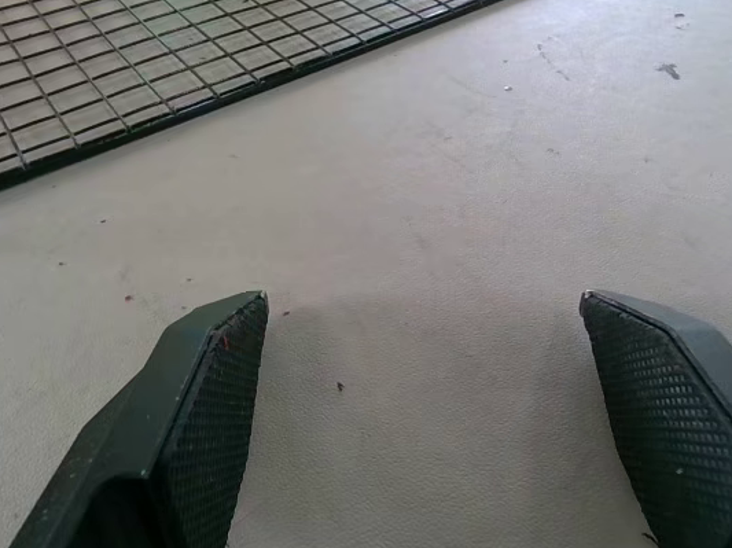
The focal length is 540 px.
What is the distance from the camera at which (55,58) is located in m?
0.17

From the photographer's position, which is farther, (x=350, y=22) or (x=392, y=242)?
(x=350, y=22)

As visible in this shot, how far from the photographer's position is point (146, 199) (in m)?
0.14

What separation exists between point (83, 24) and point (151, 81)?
4.8 cm

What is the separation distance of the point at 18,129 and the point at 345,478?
0.13 metres

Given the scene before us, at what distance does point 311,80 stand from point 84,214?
78 millimetres

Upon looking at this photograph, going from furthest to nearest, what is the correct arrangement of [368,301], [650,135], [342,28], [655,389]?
[342,28] > [650,135] > [368,301] > [655,389]

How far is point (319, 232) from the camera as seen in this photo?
12.7 cm

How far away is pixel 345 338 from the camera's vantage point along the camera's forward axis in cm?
10.9

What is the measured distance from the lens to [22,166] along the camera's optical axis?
139 millimetres

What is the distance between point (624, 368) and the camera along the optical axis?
87 mm

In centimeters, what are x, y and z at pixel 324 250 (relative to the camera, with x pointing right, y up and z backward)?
(-0.9, 0.5, -12.4)

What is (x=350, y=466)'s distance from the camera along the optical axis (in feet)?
0.30

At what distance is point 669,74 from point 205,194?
14.9 cm

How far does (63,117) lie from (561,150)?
0.14m

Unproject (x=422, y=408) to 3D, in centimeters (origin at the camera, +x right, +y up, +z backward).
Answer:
(1.0, -2.5, -9.9)

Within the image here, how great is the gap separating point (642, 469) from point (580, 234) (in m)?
0.06

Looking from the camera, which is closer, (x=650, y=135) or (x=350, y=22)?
(x=650, y=135)

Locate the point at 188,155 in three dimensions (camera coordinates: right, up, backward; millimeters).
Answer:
(-47, 32, -145)

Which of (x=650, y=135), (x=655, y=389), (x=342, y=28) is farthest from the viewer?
(x=342, y=28)

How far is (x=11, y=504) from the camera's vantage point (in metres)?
0.09

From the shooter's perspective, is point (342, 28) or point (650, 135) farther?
point (342, 28)

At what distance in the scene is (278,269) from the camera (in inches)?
4.74
